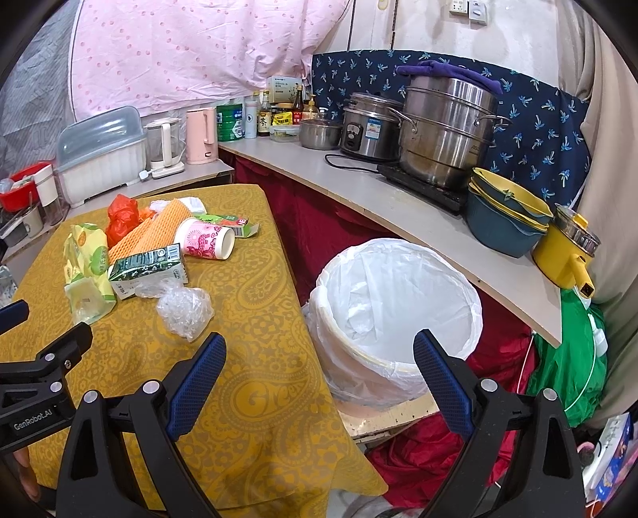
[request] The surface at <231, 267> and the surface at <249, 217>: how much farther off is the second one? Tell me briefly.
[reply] About 5.2 inches.
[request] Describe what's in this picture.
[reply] A kitchen area with cookware on a long counter, a lined trash bin, and a table with a patterned cloth holding bags, packaging and a paper cup, seen past black gripper parts with blue pads.
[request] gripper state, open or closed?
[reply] Open
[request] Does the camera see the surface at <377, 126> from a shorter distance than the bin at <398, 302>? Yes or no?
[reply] no
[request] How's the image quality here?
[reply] It's evenly lit and mostly sharp, with dark corners from the lens.
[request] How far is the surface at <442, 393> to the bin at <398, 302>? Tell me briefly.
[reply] Just about 16.5 inches.
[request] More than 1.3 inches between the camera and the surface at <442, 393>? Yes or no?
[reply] yes
